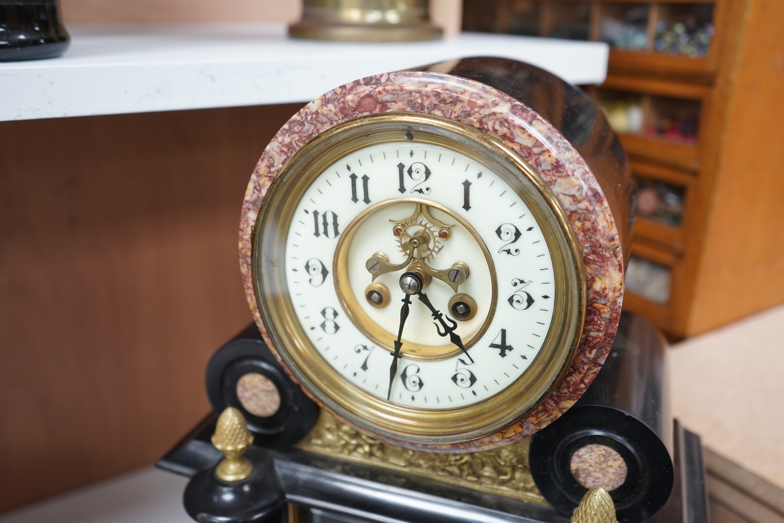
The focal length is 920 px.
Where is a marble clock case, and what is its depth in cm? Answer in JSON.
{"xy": [535, 139], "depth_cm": 38.9}
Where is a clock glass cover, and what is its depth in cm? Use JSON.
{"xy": [418, 279], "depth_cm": 42.3}
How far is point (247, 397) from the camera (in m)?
0.50
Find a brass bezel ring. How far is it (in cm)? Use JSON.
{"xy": [328, 376], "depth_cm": 45.5}
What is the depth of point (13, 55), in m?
0.46
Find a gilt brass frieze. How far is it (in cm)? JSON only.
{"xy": [429, 464], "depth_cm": 47.1}
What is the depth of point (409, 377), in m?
0.44
